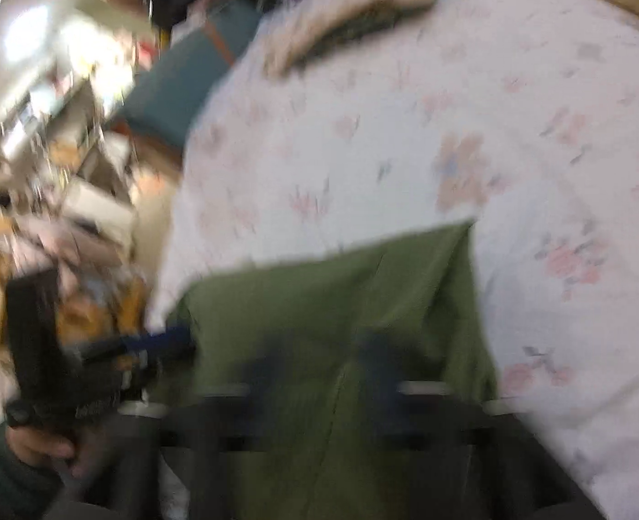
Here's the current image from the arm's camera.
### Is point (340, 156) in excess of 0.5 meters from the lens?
no

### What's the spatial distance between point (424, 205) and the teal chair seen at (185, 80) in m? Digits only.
0.616

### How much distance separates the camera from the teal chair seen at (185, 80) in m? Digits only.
0.498

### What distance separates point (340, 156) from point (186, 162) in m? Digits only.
0.369

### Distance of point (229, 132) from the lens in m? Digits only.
0.445

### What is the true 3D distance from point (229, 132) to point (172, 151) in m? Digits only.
0.138

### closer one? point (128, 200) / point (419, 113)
point (419, 113)

